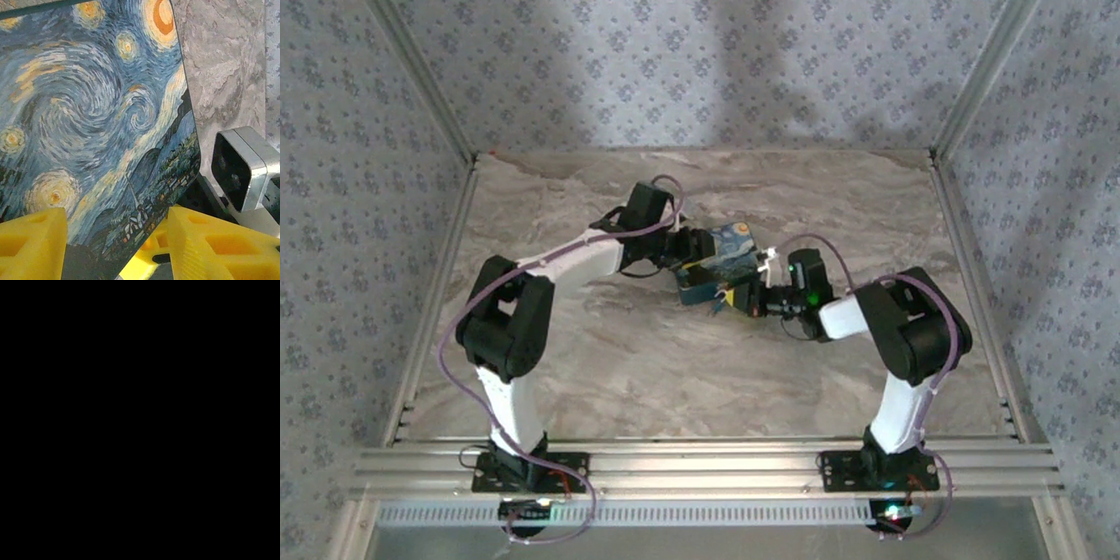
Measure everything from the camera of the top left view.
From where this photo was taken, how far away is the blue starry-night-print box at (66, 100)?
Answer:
9.9 centimeters
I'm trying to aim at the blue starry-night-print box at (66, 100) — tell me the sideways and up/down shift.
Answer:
2.0 centimeters left and 3.8 centimeters up
